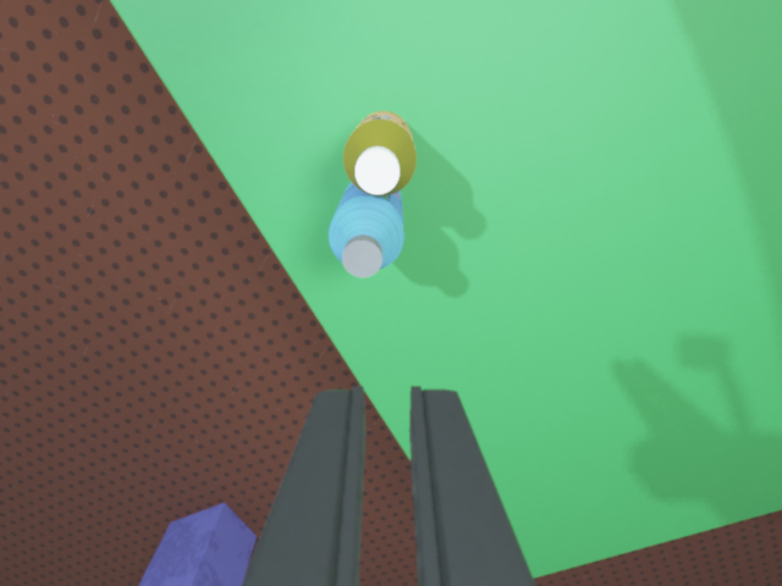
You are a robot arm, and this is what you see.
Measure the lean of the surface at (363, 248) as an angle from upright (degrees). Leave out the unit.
89
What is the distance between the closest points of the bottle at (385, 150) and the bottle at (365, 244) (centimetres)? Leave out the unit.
0.4
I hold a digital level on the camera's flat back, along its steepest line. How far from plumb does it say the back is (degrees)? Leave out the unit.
64
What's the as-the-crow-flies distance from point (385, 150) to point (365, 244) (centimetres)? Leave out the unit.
6.8
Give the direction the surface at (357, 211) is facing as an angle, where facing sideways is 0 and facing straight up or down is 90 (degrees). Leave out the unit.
30
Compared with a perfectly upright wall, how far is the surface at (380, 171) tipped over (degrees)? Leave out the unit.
90
